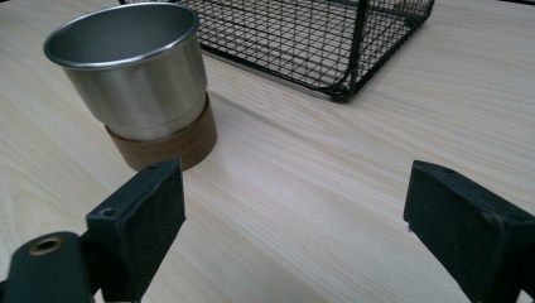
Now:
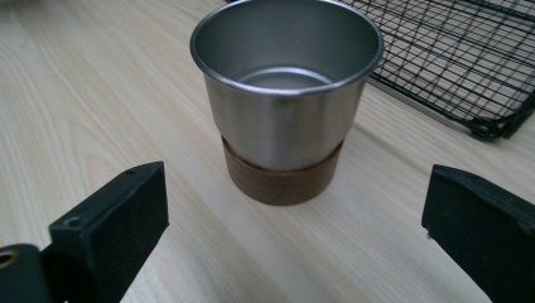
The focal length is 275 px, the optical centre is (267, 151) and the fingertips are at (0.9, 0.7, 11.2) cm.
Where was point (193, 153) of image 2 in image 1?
[92, 146]
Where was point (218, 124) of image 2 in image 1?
[94, 112]
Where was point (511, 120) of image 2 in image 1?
[345, 81]
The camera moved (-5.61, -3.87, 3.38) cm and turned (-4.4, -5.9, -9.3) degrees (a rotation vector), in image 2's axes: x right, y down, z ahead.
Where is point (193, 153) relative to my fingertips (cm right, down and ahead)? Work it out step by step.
Same point in image 1: (92, 146)
Lens distortion: small
Without the rotation = (92, 146) rotated by (4.4, 5.9, 9.3) degrees = (133, 101)
Shift in x = 133 - 193 = -60 px
Pixels from centre = 133 - 267 = -134 px
Depth = (focal length * move right - pixels from centre * move ahead) / shift = (275 * (-5.61) - (-134) * 3.38) / (-60) = (-1542.75 - (-452.92)) / (-60) = -1089.83 / (-60) = 18.2 cm
Right of the camera = (x - centre x) * depth / focal length = (193 - 267) * 18.2 / 275 = -4.9 cm
Down from the camera = (y - centre y) * depth / focal length = (153 - 151) * 18.2 / 275 = 0.1 cm
Offset = (right, down, depth) - fingertips = (-4.9, 0.1, 18.2) - (0.9, 0.7, 11.2) = (-5.8, -0.6, 7.0) cm
Is that point where the fingertips would close? no
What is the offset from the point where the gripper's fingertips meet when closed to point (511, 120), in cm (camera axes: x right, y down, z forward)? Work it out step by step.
Same point in image 1: (345, 81)
Lens distortion: small
Without the rotation = (345, 81) rotated by (4.4, 5.9, 9.3) degrees = (391, 72)
Shift in x = 391 - 511 = -120 px
Pixels from centre = 391 - 267 = 124 px
Depth = (focal length * move right - pixels from centre * move ahead) / shift = (275 * (-5.61) - 124 * 3.38) / (-120) = (-1542.75 - 419.12) / (-120) = -1961.87 / (-120) = 16.3 cm
Right of the camera = (x - centre x) * depth / focal length = (511 - 267) * 16.3 / 275 = 14.5 cm
Down from the camera = (y - centre y) * depth / focal length = (120 - 151) * 16.3 / 275 = -1.8 cm
Offset = (right, down, depth) - fingertips = (14.5, -1.8, 16.3) - (0.9, 0.7, 11.2) = (13.6, -2.5, 5.1) cm
Is that point where the fingertips would close? no
